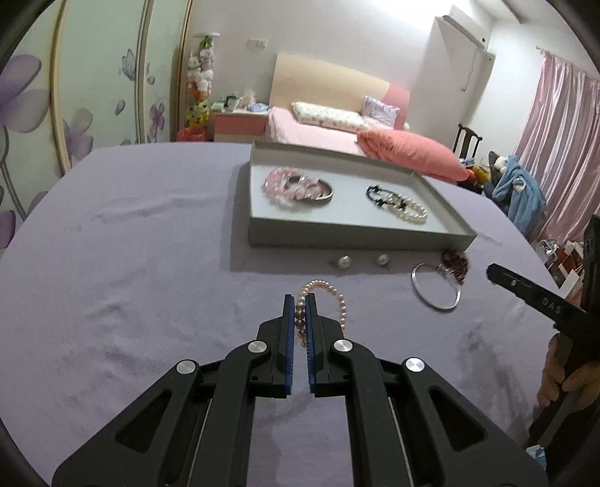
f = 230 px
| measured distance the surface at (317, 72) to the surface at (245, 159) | 198.0 centimetres |
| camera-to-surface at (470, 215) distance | 41.3 centimetres |
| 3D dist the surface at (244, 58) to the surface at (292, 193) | 207.5 centimetres |
